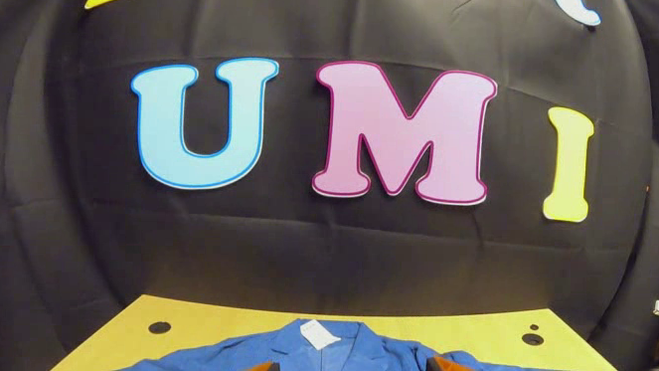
Q1. From the viewpoint of this shot, is the yellow table at pixel x=447, y=326 under 1100 mm away?
(1) No (2) Yes
A1. (2)

Q2. Tell me the distance from the camera to point x=384, y=295.
(1) 318 mm (2) 645 mm
A2. (2)

Q3. What is the distance between the camera and point x=135, y=104?
(1) 615 mm (2) 343 mm
A3. (1)

Q4. Estimate depth: point x=544, y=187.
(1) 1007 mm (2) 332 mm (3) 578 mm (4) 1754 mm
A4. (3)

Q5. Can you tell how far point x=75, y=206 is from the camera?
(1) 387 mm (2) 630 mm
A5. (2)

Q6. Distance of point x=295, y=238 from the lens?
(1) 420 mm (2) 665 mm
A6. (2)

Q7. Distance of point x=223, y=198 from the lens?
(1) 1293 mm (2) 649 mm
A7. (2)

Q8. camera to point x=289, y=257 distance pls
(1) 670 mm (2) 464 mm (3) 322 mm (4) 967 mm
A8. (1)

